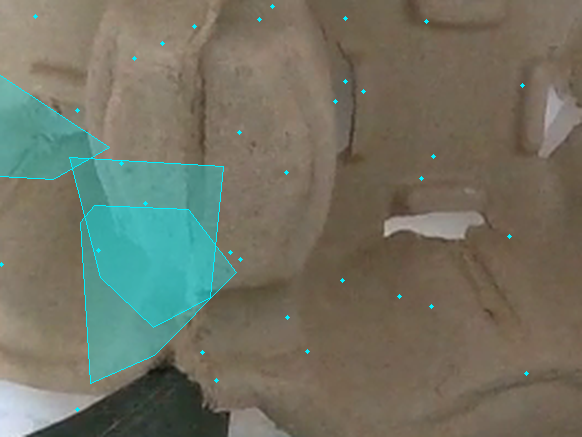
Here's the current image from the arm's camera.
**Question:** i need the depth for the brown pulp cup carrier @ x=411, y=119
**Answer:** 160 millimeters.

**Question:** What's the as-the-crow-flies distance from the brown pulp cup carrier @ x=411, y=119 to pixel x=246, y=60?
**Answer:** 61 millimeters.

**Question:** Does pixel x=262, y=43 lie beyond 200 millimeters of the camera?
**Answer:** No.

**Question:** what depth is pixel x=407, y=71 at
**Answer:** 155 millimeters.

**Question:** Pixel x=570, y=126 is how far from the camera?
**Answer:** 161 millimeters.

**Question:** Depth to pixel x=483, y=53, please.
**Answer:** 154 millimeters.

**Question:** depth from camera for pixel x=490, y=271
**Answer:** 160 millimeters.

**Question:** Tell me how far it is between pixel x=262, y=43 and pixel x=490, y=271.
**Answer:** 74 millimeters.

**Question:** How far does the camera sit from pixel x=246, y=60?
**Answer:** 105 millimeters.

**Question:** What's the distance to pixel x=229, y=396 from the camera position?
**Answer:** 129 millimeters.

